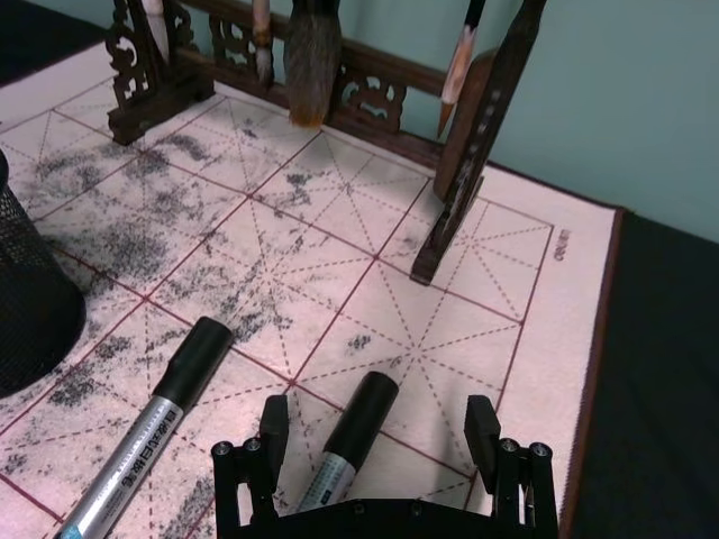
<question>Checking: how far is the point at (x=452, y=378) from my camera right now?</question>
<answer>Looks like 9.5 in.</answer>
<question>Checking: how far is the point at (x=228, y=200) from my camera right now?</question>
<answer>Looks like 12.2 in.</answer>
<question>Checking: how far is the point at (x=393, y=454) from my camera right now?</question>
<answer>Looks like 8.4 in.</answer>
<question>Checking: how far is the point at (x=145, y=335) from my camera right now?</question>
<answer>Looks like 9.5 in.</answer>
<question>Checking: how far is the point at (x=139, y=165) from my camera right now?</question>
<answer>Looks like 12.9 in.</answer>
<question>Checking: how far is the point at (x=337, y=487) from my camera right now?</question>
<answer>Looks like 7.5 in.</answer>
